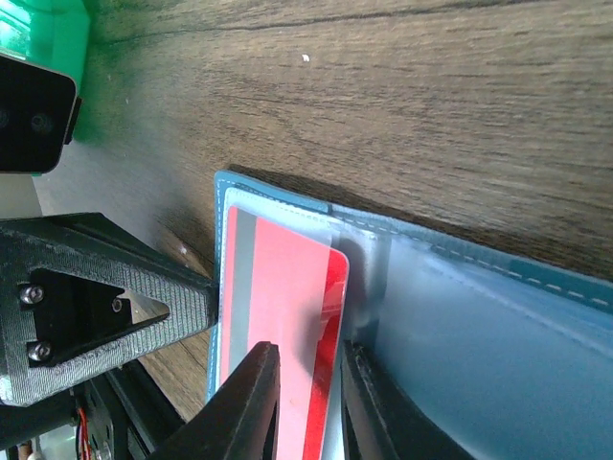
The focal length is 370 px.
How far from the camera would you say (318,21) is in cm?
9.7

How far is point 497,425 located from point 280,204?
7.2 centimetres

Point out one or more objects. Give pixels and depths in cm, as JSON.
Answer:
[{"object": "holder", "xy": [460, 307], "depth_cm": 7.4}]

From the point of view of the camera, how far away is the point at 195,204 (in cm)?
15.5

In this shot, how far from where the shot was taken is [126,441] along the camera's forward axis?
25.9cm

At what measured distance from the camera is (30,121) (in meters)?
0.14

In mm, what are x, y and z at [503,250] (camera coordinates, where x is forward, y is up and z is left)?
(71, -4, -38)

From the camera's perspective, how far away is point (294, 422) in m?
0.11

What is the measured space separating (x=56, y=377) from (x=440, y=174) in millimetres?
146

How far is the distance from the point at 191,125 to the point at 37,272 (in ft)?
0.26

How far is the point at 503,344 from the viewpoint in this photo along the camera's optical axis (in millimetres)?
69

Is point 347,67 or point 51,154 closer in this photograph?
point 347,67

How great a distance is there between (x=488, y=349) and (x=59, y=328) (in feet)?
0.48

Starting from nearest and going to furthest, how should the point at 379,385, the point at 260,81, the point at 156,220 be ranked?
the point at 379,385, the point at 260,81, the point at 156,220

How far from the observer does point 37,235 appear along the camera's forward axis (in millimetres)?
128

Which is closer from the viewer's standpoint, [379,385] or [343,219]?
[379,385]

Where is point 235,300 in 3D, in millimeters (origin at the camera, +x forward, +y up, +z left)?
(129, -24, 24)

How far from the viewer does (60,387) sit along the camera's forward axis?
0.441 ft
